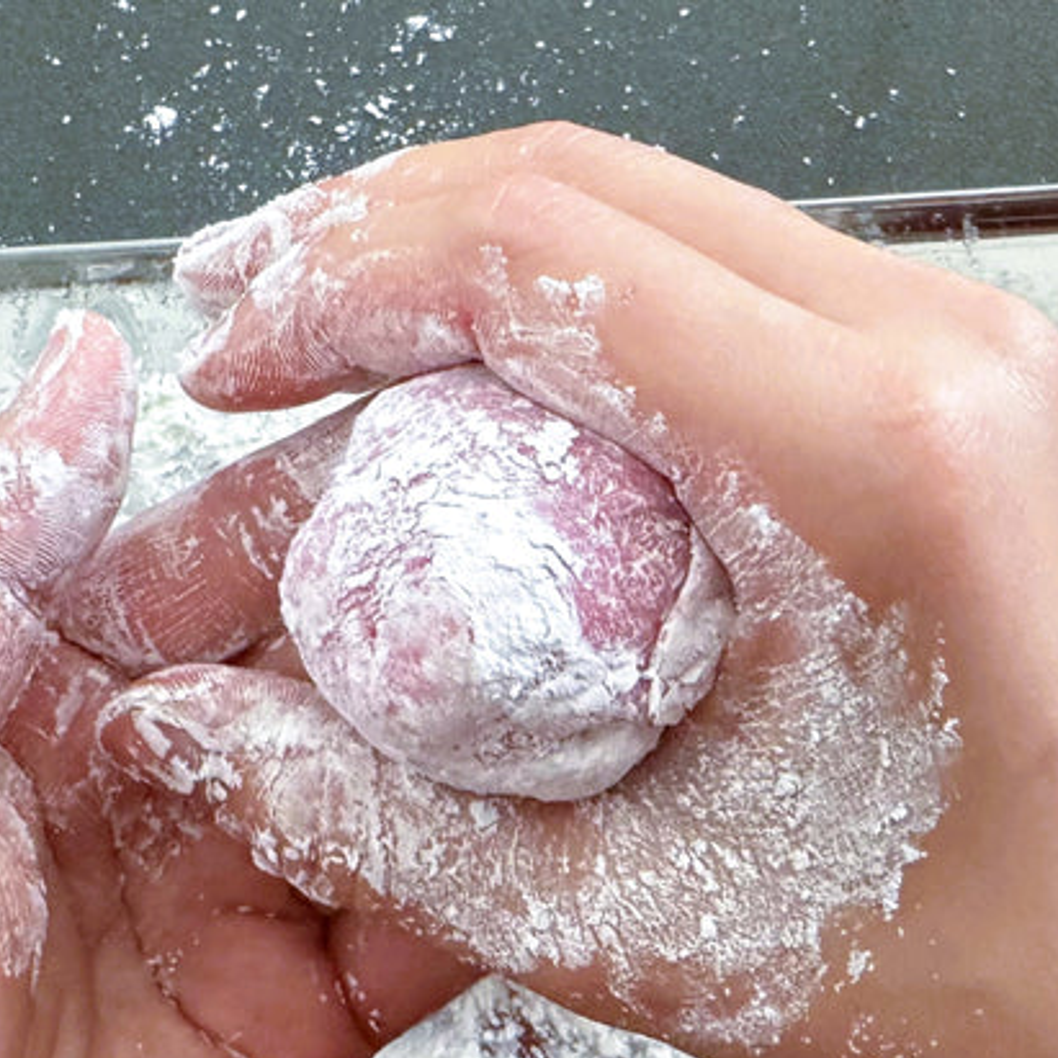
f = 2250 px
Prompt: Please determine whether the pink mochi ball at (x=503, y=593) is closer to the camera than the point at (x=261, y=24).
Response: yes

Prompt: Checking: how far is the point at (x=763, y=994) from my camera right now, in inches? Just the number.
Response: 10.7

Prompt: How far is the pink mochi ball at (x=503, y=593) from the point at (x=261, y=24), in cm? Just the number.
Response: 15.7

